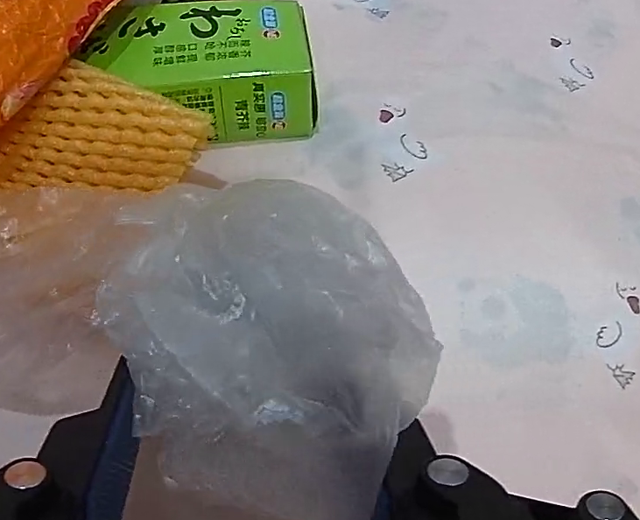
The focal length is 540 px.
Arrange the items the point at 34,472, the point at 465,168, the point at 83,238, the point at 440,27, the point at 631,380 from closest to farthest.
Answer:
1. the point at 34,472
2. the point at 83,238
3. the point at 631,380
4. the point at 465,168
5. the point at 440,27

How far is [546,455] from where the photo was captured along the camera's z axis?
126 mm

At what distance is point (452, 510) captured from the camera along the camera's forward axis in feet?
0.252

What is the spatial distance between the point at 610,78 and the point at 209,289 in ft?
0.662

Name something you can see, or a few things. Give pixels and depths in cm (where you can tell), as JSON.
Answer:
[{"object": "crumpled clear plastic bag", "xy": [259, 323]}, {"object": "green drink carton", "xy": [234, 69], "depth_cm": 15.3}]

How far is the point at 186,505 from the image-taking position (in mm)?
115

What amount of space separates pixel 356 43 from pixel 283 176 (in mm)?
75

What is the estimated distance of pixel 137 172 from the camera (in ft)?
0.445

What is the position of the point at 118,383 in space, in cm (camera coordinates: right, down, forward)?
(-3.8, 2.4, 9.7)

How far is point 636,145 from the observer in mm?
185

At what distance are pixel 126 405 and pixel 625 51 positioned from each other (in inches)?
10.09

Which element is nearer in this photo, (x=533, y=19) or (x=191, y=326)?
(x=191, y=326)

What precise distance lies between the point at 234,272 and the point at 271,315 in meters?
0.012

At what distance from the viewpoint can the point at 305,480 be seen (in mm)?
94

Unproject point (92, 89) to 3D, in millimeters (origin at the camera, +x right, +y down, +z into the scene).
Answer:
(-63, -48, 137)

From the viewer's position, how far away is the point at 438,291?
14.9cm

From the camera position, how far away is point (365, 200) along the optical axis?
0.162m

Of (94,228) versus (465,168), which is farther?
(465,168)
